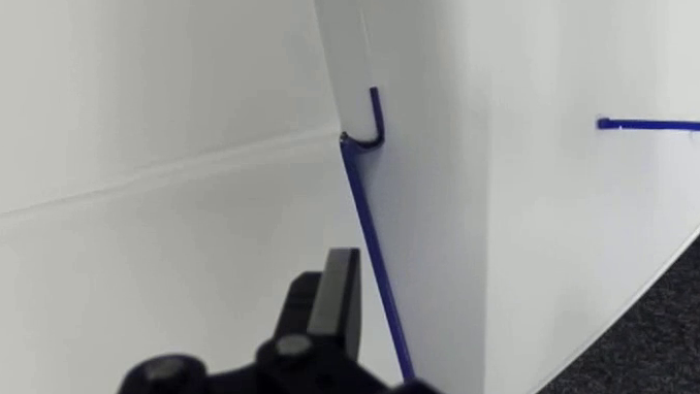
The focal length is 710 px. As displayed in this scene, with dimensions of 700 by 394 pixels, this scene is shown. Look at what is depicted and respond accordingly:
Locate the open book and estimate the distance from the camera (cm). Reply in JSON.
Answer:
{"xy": [102, 24], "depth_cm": 29.6}

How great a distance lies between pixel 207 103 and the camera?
278 millimetres

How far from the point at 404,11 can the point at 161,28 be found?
0.313 feet

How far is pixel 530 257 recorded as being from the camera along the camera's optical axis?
0.833ft

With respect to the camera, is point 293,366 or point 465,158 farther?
point 465,158

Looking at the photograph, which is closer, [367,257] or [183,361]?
[183,361]

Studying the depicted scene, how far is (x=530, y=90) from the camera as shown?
251 mm

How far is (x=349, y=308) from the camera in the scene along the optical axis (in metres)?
0.13

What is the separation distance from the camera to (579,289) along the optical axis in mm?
246

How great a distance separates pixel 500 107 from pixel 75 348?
21.1cm

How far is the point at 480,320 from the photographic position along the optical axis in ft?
0.86

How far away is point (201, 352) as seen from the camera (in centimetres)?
29.7

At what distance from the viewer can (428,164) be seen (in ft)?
0.89

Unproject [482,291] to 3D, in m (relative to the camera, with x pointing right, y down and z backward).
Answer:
(0.050, 0.035, -0.263)

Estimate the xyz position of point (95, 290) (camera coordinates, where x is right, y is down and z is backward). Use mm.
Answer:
(-107, 40, -312)

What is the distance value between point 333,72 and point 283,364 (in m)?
0.16

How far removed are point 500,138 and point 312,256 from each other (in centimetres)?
8.3
